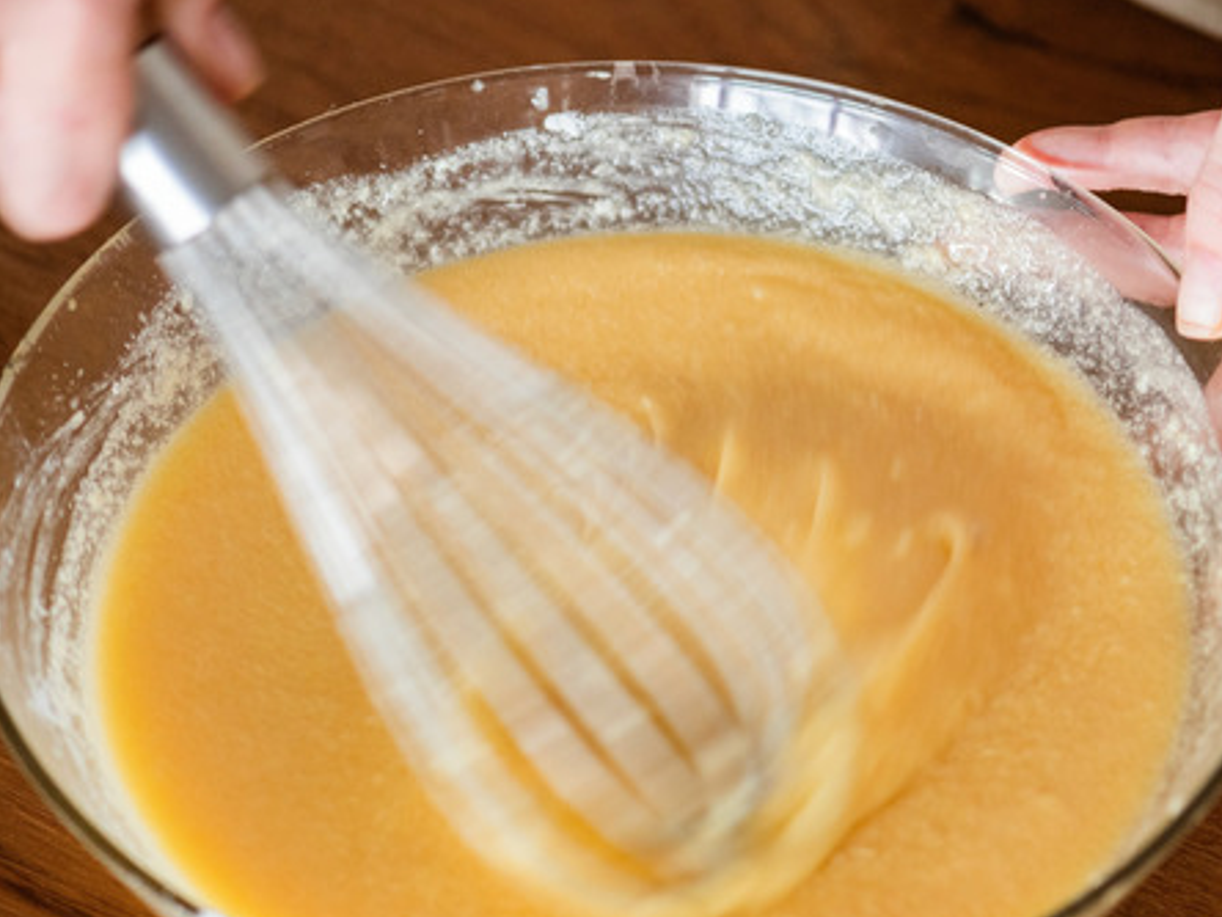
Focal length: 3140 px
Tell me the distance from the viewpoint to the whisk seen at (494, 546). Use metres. 0.63 metres
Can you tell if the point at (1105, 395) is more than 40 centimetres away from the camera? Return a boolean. true
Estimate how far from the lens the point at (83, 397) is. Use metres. 0.67 metres
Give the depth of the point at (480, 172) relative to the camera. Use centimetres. 74 centimetres
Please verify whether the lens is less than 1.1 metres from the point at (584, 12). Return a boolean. true
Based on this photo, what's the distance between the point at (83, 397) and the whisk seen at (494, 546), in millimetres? 106 millimetres
